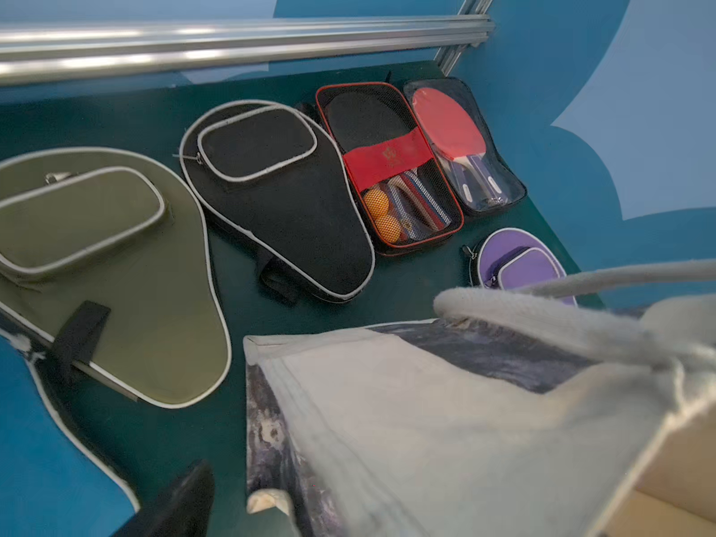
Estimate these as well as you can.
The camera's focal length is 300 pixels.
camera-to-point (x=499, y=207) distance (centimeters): 51.5
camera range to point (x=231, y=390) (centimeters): 29.1
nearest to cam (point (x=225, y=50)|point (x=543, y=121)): point (x=225, y=50)
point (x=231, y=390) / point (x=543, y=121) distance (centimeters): 68.6
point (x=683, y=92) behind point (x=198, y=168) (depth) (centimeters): 11.7
